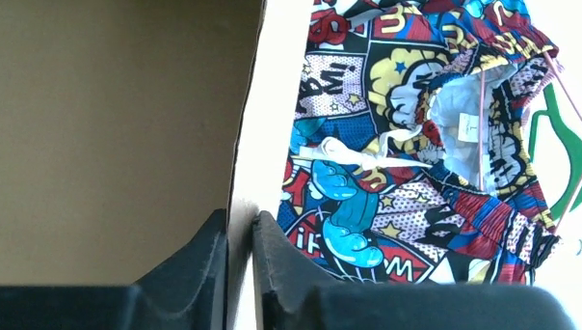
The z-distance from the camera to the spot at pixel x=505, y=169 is 50.4 centimeters.
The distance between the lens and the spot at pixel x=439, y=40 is 52.6 centimeters.
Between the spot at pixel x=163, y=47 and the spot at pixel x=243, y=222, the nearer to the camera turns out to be the spot at pixel x=243, y=222.
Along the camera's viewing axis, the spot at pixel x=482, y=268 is 47.8 centimeters out.
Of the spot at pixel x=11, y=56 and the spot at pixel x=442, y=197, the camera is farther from the spot at pixel x=442, y=197.
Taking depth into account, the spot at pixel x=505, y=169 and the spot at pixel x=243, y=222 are 45.6 centimeters apart.
